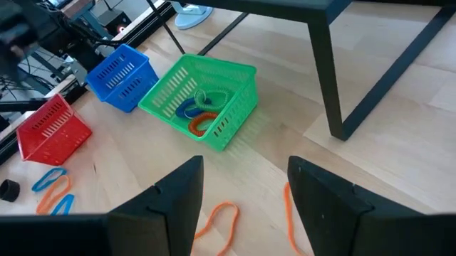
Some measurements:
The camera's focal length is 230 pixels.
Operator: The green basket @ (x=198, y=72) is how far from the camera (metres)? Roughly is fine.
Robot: 0.38
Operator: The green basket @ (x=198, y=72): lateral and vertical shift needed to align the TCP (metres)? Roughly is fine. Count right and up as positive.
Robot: -0.06, 0.01
